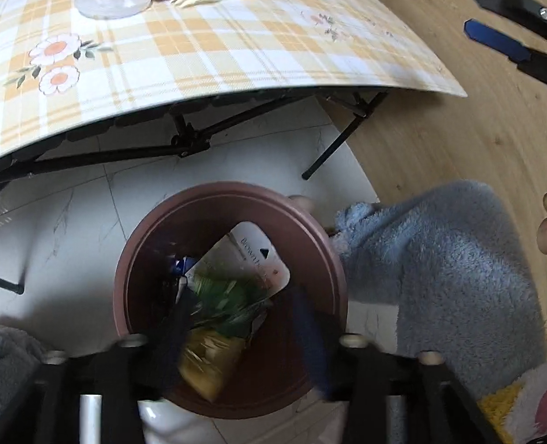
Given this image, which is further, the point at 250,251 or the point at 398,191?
the point at 398,191

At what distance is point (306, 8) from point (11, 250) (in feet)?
2.381

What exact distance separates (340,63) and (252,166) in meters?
0.533

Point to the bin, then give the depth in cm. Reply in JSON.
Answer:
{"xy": [137, 261], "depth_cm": 25.4}

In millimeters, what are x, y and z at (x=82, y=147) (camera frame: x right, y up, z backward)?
(-476, 192, -542)

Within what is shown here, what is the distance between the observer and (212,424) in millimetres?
476

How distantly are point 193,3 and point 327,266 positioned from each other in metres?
0.317

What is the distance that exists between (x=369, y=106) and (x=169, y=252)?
0.486m

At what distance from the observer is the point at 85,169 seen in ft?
1.766

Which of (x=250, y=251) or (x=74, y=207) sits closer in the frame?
(x=250, y=251)

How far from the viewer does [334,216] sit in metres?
0.799

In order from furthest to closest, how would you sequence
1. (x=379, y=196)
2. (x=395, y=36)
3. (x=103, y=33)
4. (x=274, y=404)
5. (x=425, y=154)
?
(x=379, y=196) > (x=425, y=154) > (x=395, y=36) > (x=274, y=404) > (x=103, y=33)

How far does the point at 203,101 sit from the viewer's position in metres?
0.143

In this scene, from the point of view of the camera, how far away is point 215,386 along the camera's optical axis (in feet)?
0.918

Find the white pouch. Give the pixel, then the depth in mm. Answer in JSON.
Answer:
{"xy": [252, 255], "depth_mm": 381}

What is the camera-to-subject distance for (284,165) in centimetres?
78.4

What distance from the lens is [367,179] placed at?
92.3 cm

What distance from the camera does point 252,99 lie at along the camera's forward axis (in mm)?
167

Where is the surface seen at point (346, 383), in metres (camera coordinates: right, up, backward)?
(0.022, -0.044, -0.064)
